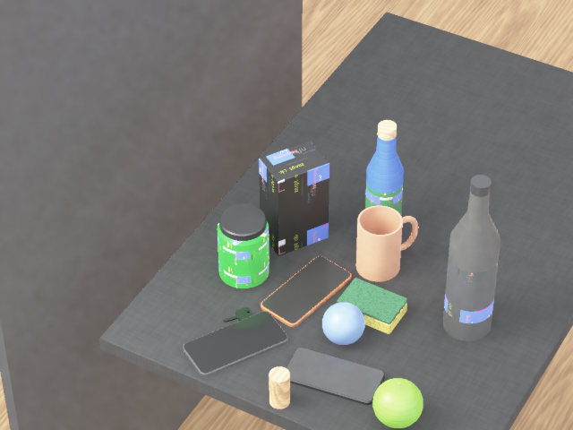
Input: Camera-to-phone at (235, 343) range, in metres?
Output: 2.67 metres.
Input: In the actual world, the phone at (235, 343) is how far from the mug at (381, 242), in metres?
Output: 0.28 metres.
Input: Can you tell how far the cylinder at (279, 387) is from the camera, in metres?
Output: 2.55 metres.
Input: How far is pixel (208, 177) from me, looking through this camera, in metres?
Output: 3.32 metres.
